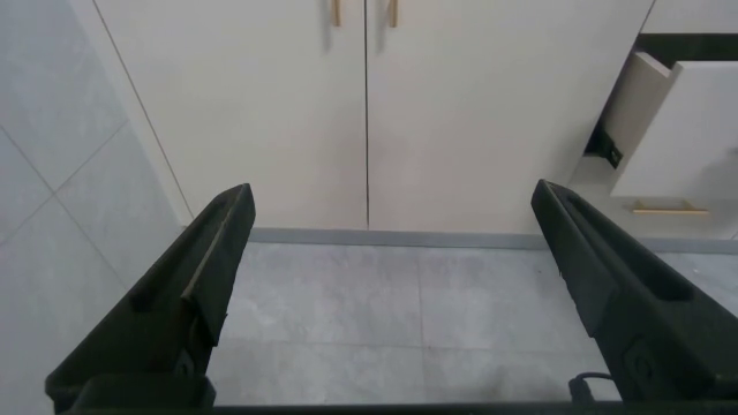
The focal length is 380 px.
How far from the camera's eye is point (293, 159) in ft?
2.543

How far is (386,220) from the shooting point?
2.942ft

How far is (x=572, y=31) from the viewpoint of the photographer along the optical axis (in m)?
0.581

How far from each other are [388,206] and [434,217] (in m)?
0.114

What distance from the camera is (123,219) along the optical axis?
2.326ft

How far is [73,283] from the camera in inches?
23.28

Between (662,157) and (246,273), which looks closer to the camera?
(662,157)

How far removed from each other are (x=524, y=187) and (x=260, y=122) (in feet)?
1.841

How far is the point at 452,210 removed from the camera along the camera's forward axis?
2.835 ft

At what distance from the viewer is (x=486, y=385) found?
75.0cm

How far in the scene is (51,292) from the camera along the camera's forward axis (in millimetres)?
552

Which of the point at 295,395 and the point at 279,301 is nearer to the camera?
the point at 295,395

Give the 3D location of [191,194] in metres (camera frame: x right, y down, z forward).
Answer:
(-0.393, -0.037, 0.845)

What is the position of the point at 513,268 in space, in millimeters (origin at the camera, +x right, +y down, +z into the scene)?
(382, 149, 971)

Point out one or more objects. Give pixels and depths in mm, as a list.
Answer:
- drawer (680, 138): 578 mm

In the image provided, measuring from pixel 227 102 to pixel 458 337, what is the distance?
681mm

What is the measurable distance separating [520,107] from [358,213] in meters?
0.412

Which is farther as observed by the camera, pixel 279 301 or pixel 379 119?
pixel 279 301
